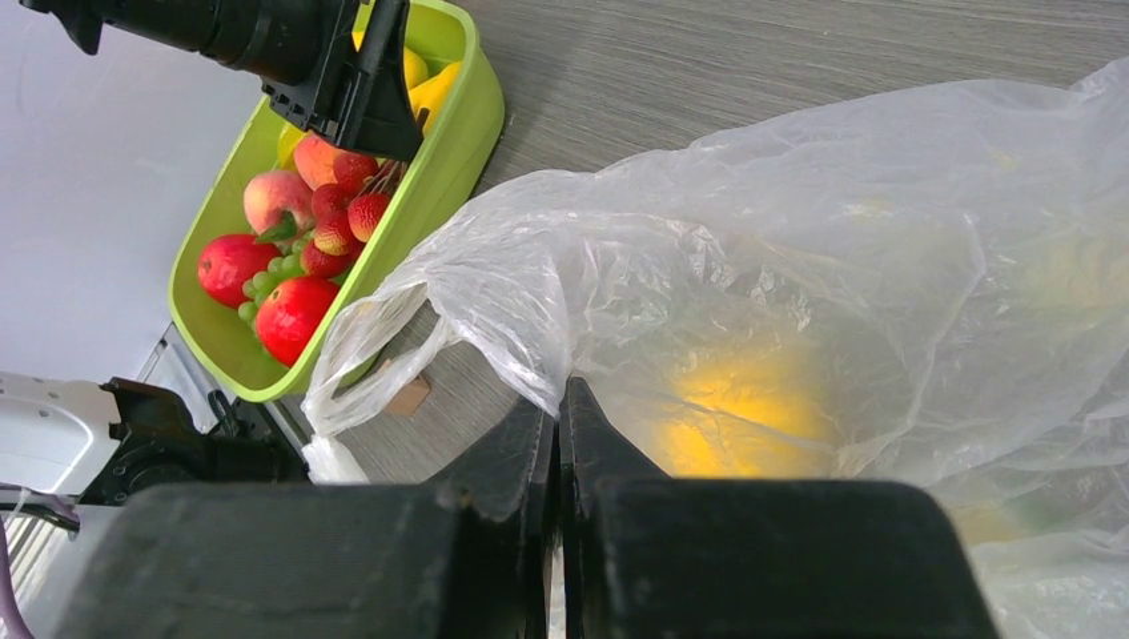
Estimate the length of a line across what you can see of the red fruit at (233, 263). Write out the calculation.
True size ≈ 7.0 cm
Edges: (210, 296), (253, 236)
Apparent size = √((253 - 210)² + (296 - 236)²) = 74 px
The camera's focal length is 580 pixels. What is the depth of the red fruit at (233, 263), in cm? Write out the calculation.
Depth = focal length · true size / apparent size = 580 · 7.0 / 74 = 54.9 cm
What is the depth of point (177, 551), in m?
0.032
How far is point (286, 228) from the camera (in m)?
0.551
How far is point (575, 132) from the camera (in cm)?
45.4
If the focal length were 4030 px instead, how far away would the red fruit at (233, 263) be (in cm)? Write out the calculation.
Depth = focal length · true size / apparent size = 4030 · 7.0 / 74 = 381.2 cm
